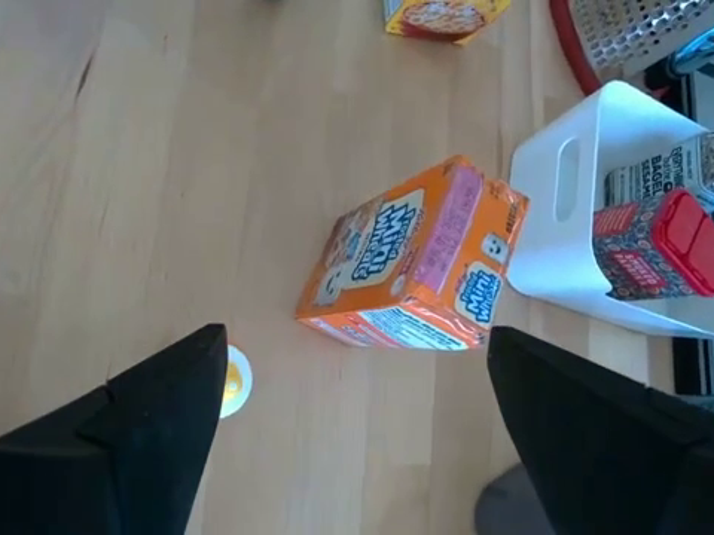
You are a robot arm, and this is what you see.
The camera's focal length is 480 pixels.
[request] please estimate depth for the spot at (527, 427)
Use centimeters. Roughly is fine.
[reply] 9 cm.
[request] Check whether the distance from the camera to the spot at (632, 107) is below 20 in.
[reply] Yes.
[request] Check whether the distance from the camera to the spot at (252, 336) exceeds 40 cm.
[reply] No.
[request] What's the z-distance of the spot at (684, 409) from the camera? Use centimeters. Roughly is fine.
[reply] 7 cm.
